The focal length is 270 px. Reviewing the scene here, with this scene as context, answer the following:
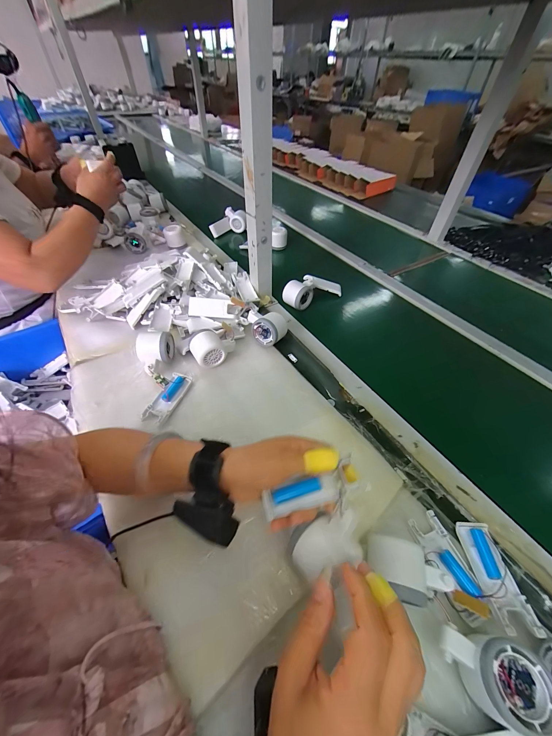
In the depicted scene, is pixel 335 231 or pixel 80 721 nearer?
pixel 80 721

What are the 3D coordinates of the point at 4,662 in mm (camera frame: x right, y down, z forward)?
(-161, 174, 157)

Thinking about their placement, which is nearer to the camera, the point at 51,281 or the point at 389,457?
the point at 389,457

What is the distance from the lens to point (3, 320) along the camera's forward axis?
26.61 inches

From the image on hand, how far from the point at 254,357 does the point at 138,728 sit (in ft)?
1.471

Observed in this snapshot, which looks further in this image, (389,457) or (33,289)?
(33,289)

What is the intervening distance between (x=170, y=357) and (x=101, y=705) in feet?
1.387

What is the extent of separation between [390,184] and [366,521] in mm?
1534

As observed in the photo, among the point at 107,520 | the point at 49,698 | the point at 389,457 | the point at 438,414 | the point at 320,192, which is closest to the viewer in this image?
the point at 49,698

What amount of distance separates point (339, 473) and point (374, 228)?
3.747 feet

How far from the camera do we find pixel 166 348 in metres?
0.502

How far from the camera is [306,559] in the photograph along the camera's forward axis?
0.257m

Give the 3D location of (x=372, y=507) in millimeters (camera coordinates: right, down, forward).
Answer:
(127, 182, 348)

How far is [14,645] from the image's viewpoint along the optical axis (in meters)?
0.163

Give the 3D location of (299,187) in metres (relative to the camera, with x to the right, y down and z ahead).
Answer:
(0.115, -0.876, 1.310)

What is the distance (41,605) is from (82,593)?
3.5 centimetres

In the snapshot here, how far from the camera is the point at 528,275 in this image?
2.598 ft

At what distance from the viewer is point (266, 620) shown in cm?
27.7

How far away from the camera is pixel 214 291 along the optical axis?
23.67 inches

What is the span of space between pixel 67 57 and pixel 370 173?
200.7cm

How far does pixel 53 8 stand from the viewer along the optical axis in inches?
52.66

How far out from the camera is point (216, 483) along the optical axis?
267 millimetres

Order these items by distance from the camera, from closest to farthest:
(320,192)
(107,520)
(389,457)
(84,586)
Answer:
(84,586) < (107,520) < (389,457) < (320,192)
